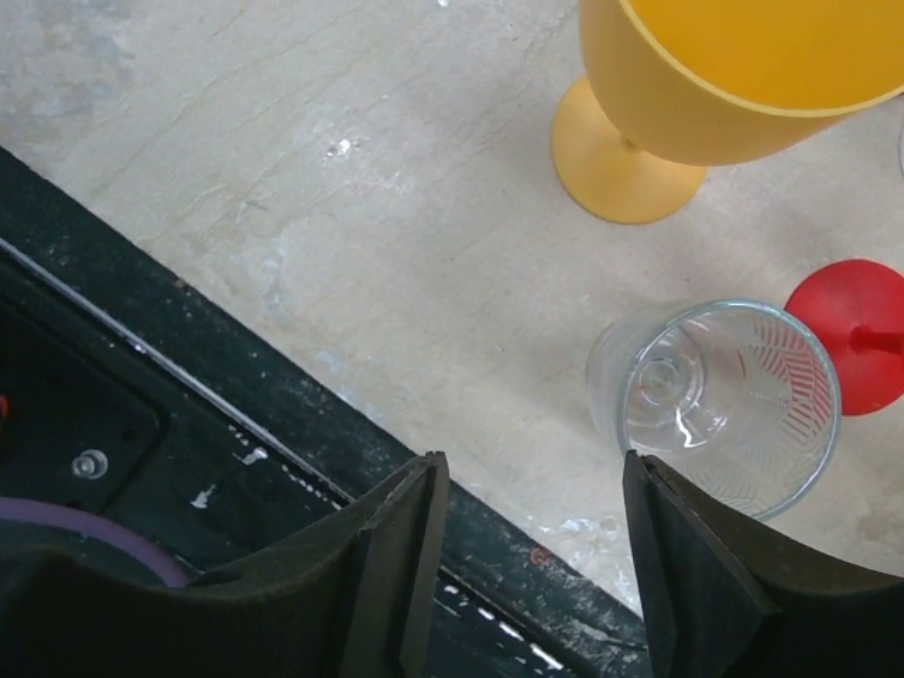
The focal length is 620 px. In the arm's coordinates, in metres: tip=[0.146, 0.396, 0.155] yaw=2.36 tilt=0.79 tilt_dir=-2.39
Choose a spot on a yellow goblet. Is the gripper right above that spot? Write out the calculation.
Yellow goblet: at (651, 123)
Going straight down, the gripper lands at: (531, 396)
Error right in the image ≈ 0.029 m
Error up in the image ≈ 0.083 m
Image right, in the arm's axes = (cos(yaw), sin(yaw)) = (cos(2.36), sin(2.36)) = (-0.710, 0.704)
Image up, in the arm's axes = (-sin(yaw), cos(yaw)) = (-0.704, -0.710)
Move = error right × image right + error up × image up = 0.029 × (-0.710, 0.704) + 0.083 × (-0.704, -0.710) = (-0.079, -0.039) m
New position = tip + move = (0.146, 0.396) + (-0.079, -0.039) = (0.067, 0.357) m
Length of the move = √((-0.079)² + (-0.039)²) = 0.088 m
Lined up (within 0.02 m)? 0.088 ≥ 0.02, so no
